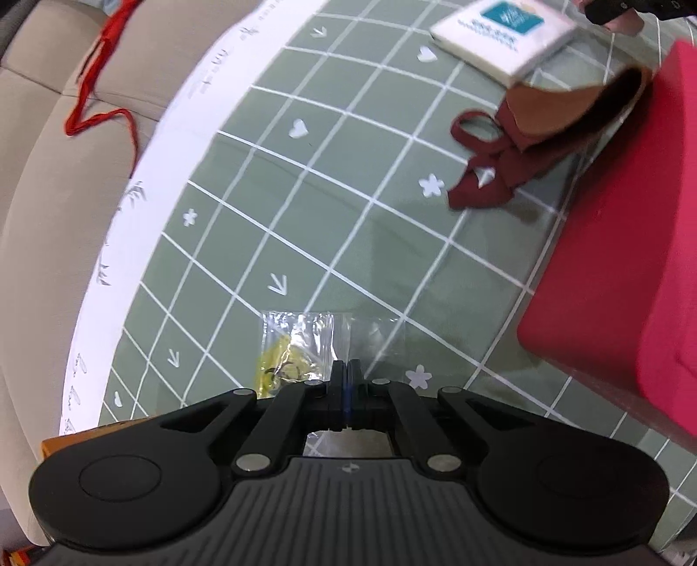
the surface at (x=453, y=296) camera range (cm): 16.5
depth to the surface at (x=268, y=134) (cm): 20.9
straight-line distance the surface at (x=213, y=225) to the surface at (x=268, y=134) (cm): 7.6
depth reading for the surface at (x=105, y=170) (cm): 29.8
the surface at (x=592, y=106) depth estimate (cm): 7.3
farthest of the surface at (x=213, y=225) and the surface at (x=376, y=119): surface at (x=213, y=225)
